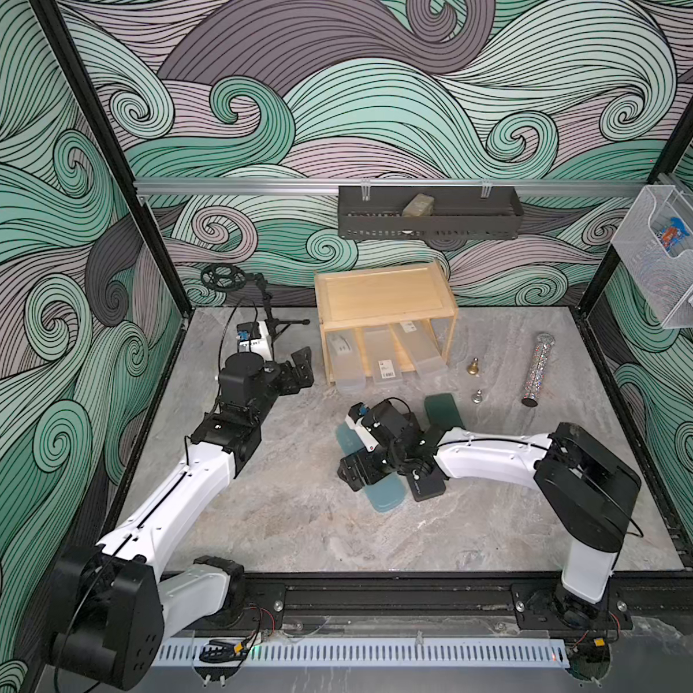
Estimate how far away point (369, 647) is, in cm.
71.3
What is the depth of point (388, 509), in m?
0.858
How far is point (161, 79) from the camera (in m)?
0.819
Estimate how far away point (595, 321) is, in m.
1.238
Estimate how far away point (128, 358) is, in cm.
99.0
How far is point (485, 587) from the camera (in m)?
0.779
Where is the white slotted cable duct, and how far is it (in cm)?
(550, 652), 70.8 cm
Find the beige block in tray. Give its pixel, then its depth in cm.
(420, 205), 92.8 cm
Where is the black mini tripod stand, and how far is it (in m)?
(220, 276), 0.950 m
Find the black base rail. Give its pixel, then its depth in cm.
(658, 602), 76.1 cm
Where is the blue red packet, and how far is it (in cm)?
(671, 234), 85.4 cm
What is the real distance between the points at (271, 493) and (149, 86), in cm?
85.6
